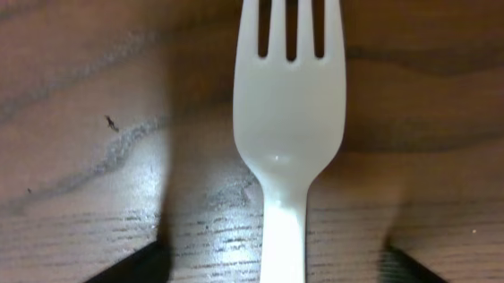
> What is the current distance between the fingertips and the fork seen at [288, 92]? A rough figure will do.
6 cm.
